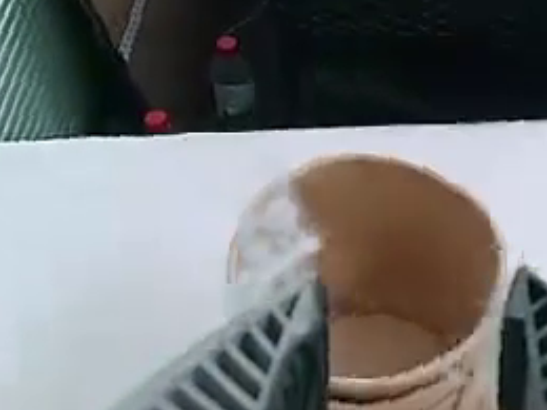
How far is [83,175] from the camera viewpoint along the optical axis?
571 mm

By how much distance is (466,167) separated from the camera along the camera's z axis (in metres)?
0.51

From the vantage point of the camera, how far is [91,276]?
0.53 metres

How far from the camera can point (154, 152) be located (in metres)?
0.57

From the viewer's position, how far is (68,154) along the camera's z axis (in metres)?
0.58

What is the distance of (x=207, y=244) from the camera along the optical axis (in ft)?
1.71

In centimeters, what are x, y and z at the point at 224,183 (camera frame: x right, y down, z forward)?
(-2.8, -1.2, 54.2)

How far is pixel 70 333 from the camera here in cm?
51.1

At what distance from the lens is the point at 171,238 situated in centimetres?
52.9

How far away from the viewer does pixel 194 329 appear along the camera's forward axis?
0.49 meters
